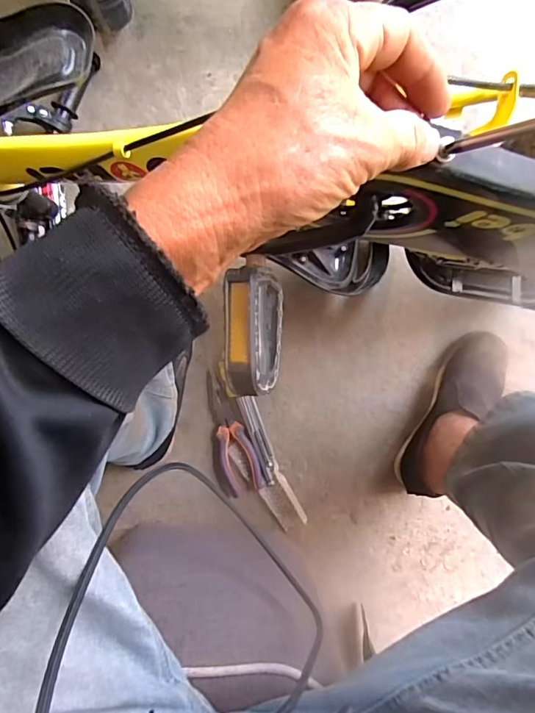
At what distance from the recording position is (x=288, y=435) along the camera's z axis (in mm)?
706

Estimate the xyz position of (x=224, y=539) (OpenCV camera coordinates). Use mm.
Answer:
(-58, 248, 634)

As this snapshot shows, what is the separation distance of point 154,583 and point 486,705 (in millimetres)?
344

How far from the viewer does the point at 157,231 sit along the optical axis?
0.158 metres

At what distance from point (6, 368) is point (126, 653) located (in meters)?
0.243

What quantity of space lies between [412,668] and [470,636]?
0.152 ft

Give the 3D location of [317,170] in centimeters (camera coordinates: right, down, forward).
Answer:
(1.7, -6.5, 16.4)

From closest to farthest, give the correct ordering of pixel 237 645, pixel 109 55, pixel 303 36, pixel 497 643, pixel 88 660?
pixel 303 36 → pixel 88 660 → pixel 497 643 → pixel 237 645 → pixel 109 55

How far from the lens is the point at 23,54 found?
294mm

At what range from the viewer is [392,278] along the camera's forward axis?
27.56 inches

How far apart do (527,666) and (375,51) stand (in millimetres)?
343

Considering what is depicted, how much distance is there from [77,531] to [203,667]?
0.215 meters

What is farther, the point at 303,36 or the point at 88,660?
the point at 88,660

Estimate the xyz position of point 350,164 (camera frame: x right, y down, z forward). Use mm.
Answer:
(30, -69, 169)

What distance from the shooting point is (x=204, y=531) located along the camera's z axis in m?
0.671

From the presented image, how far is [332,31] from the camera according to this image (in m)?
0.165

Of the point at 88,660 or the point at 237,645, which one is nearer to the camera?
the point at 88,660

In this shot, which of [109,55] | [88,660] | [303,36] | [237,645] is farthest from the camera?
[109,55]

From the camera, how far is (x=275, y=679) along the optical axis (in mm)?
387

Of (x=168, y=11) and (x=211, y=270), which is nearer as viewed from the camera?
(x=211, y=270)

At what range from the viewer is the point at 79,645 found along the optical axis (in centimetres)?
27.3

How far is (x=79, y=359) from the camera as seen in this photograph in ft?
0.546

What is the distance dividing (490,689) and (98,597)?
0.243m
